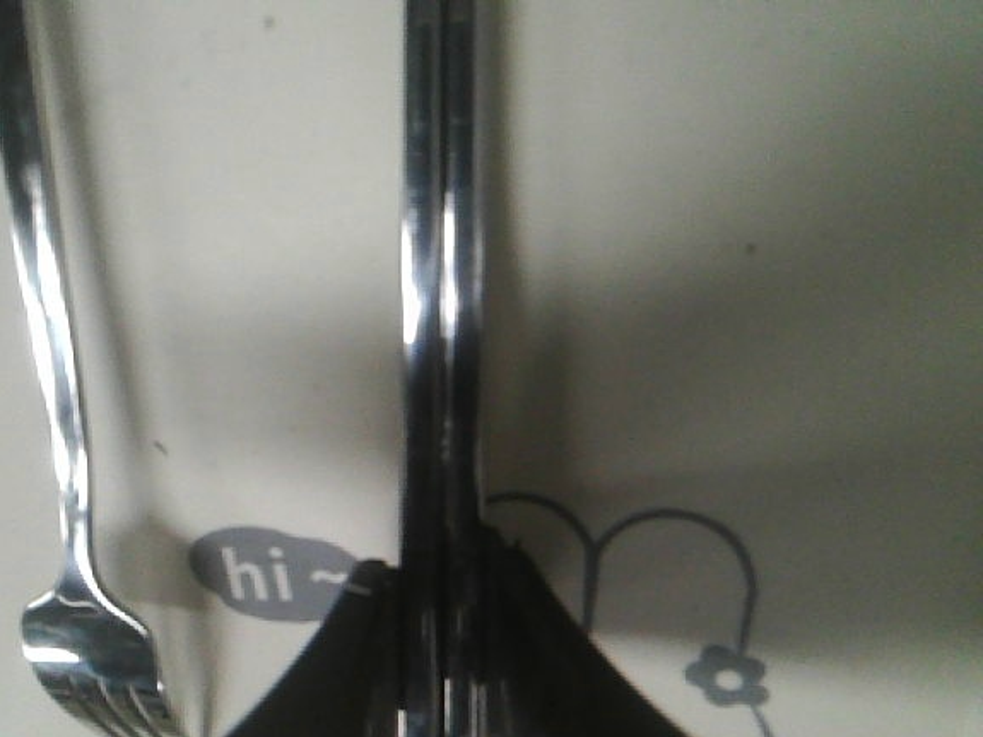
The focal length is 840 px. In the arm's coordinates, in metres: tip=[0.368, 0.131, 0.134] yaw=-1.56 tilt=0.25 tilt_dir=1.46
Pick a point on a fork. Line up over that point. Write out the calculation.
Fork: at (88, 648)
Going straight down, the gripper lands at: (460, 601)
Offset right in the image ≈ -0.058 m
Offset up in the image ≈ -0.011 m
Image right, in the arm's axes = (cos(yaw), sin(yaw)) = (cos(-1.56), sin(-1.56)) = (0.011, -1.000)
Image up, in the arm's axes = (-sin(yaw), cos(yaw)) = (1.000, 0.011)
Move = offset right × image right + offset up × image up = -0.058 × (0.011, -1.000) + (-0.011) × (1.000, 0.011) = (-0.012, 0.058) m
Goal = tip + move = (0.368, 0.131) + (-0.012, 0.058) = (0.356, 0.189) m
Length of the move = √((-0.012)² + 0.058²) = 0.059 m
Lined up already (within 0.02 m)? 0.059 ≥ 0.02, so no
